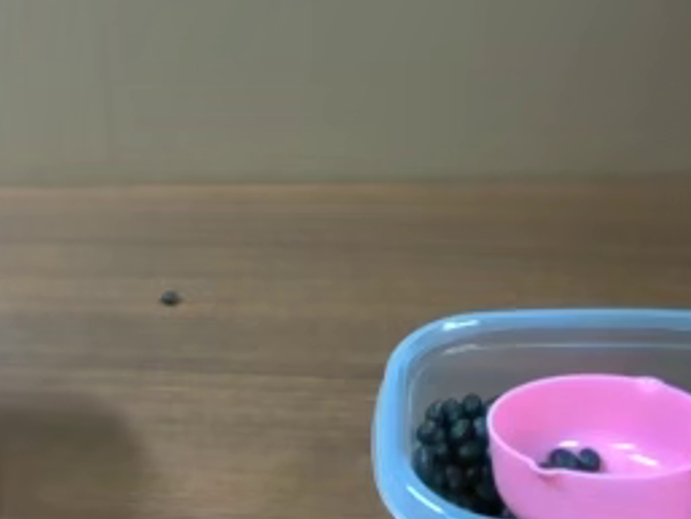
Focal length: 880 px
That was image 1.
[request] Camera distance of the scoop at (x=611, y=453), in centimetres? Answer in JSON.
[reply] {"answer_cm": 32}
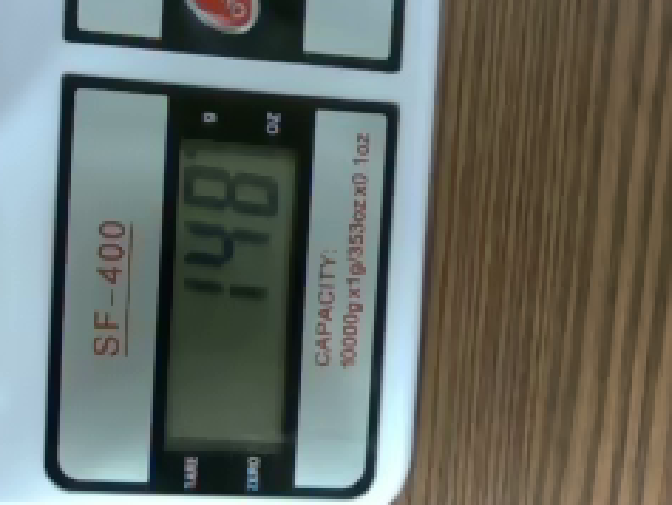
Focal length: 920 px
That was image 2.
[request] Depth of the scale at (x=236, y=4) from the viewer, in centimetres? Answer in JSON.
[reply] {"answer_cm": 16}
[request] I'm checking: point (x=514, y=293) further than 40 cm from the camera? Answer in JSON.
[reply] {"answer": false}
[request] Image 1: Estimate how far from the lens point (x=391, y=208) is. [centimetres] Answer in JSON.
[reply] {"answer_cm": 59}
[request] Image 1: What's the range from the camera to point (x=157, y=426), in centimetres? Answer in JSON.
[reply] {"answer_cm": 40}
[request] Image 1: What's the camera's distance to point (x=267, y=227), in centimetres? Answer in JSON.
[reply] {"answer_cm": 58}
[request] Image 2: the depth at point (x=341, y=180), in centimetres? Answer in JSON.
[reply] {"answer_cm": 16}
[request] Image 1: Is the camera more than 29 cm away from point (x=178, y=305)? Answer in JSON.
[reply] {"answer": true}
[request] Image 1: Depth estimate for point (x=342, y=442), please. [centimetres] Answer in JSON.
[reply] {"answer_cm": 39}
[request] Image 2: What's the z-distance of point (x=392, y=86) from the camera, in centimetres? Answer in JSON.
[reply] {"answer_cm": 16}
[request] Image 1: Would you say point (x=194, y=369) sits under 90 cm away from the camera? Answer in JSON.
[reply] {"answer": true}
